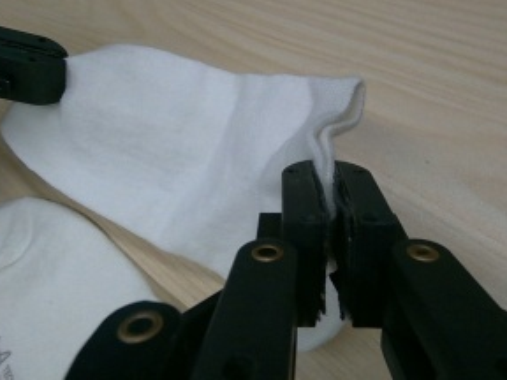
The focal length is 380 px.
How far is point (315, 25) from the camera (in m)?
0.207
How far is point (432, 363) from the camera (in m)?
0.053
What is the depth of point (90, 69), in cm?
16.9
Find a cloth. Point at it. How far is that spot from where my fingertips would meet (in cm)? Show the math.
Where the fingertips would meet: at (320, 190), depth ≈ 11.2 cm
Cloth: at (168, 141), depth ≈ 16.4 cm
Ahead = object depth - fingertip depth = 16.4 - 11.2 = 5.2 cm
Right of the fingertips ≈ -6.1 cm
Down from the fingertips ≈ -1.8 cm
Total distance = √(ahead² + right² + down²) = √(5.2² + (-6.1)² + (-1.8)²) = 8.2 cm
